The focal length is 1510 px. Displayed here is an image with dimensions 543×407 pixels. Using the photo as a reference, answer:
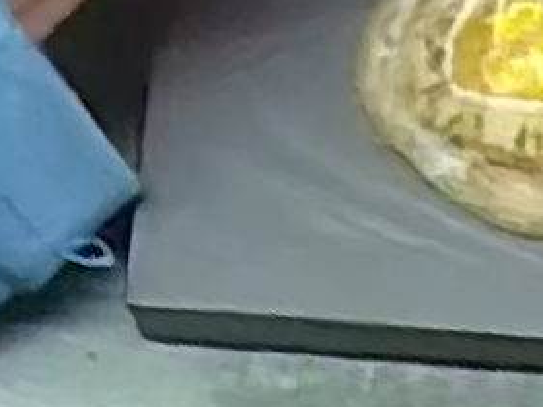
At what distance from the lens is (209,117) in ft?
0.671

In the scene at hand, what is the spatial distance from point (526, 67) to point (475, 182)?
0.017m

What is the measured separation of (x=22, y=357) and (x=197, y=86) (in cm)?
5.0

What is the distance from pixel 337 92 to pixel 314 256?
0.074 feet

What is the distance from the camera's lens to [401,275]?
0.203 meters

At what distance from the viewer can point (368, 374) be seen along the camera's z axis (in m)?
0.218

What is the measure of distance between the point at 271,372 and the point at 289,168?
3.2cm

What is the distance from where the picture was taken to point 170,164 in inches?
8.02

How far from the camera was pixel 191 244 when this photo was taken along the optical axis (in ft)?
0.664

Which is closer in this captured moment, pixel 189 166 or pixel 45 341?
pixel 189 166

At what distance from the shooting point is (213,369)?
0.718ft

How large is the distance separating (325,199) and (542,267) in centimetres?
3.1

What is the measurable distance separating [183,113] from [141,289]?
0.080 ft

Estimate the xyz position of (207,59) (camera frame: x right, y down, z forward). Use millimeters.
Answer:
(-9, -20, 207)

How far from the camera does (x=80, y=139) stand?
7.27 inches

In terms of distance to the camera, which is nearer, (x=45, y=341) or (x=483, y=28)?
(x=483, y=28)

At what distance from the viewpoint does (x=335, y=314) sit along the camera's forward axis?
0.669 feet

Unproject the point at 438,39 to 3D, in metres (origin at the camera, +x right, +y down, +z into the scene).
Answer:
(0.022, -0.021, 0.196)

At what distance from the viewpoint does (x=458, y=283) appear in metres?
0.203

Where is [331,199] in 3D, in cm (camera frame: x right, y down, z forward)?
(0.8, -0.1, 20.4)
